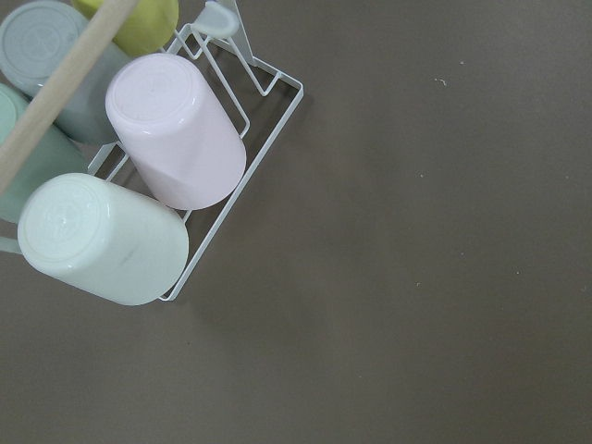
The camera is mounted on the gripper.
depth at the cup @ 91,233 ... 22.4 centimeters.
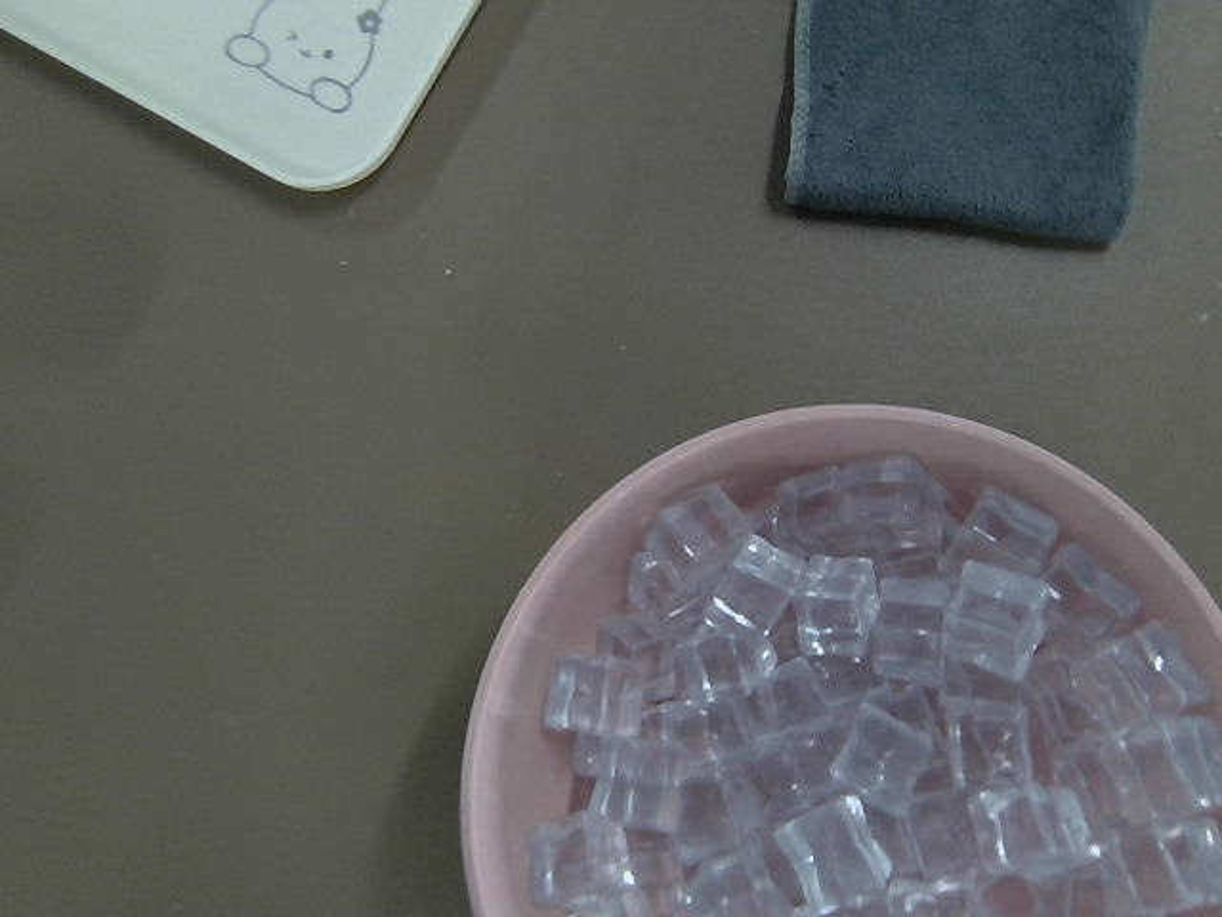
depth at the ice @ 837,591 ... 26.6 centimeters.
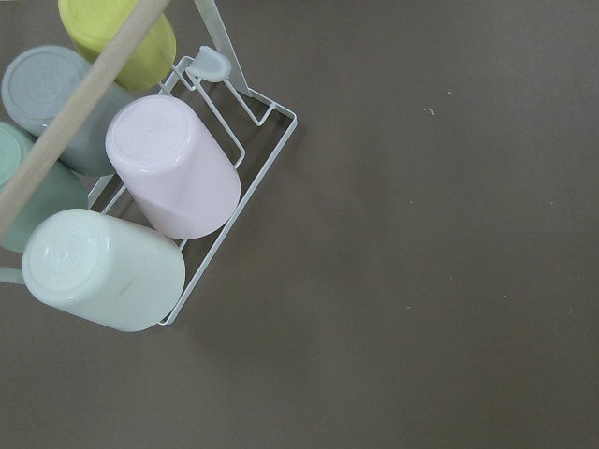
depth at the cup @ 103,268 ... 24.3 centimeters.
